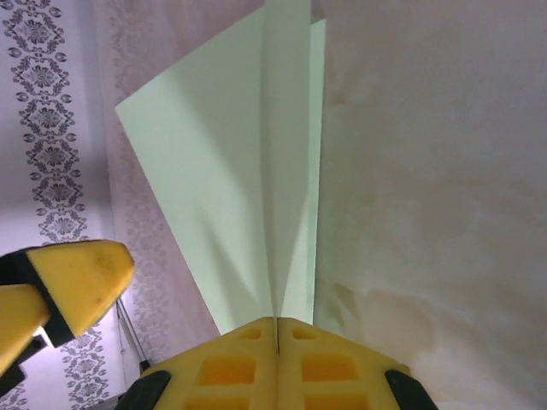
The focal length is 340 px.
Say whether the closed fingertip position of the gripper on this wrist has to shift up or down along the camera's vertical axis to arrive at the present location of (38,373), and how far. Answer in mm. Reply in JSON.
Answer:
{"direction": "down", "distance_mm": 268}

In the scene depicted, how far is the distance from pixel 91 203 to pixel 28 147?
0.126m

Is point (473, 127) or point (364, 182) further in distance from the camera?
point (364, 182)

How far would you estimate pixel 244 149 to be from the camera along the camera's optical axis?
149 mm

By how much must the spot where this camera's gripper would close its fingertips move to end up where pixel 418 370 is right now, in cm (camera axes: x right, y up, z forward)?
(4.3, -1.4, 0.8)

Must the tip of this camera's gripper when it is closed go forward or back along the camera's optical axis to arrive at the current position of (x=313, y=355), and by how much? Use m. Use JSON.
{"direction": "back", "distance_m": 0.023}

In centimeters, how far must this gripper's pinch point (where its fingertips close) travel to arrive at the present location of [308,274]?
4.5

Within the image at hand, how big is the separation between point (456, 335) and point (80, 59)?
0.613 metres

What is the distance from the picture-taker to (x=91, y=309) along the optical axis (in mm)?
188

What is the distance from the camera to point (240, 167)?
0.153 metres

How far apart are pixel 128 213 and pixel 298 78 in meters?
0.395

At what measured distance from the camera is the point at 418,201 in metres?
0.094

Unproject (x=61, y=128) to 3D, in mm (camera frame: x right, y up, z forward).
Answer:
(-337, 127, 528)

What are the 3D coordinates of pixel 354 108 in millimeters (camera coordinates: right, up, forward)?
(26, 32, 108)

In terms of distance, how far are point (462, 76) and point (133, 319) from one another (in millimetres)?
571

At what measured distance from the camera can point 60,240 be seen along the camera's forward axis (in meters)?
0.569

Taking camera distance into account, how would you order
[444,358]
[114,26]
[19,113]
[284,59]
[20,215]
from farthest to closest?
[20,215], [19,113], [114,26], [284,59], [444,358]

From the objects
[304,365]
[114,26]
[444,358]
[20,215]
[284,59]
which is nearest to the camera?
[304,365]

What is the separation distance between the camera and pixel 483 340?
84 millimetres

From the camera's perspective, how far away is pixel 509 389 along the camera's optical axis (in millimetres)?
81

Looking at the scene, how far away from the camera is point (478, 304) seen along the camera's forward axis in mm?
84

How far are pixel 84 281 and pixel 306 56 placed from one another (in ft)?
0.549

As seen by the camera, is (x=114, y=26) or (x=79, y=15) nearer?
(x=114, y=26)

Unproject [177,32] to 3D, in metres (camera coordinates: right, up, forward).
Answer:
(-0.064, 0.117, 0.222)

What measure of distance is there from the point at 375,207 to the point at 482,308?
0.040 meters

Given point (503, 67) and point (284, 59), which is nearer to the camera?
point (503, 67)

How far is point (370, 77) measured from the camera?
0.101 metres
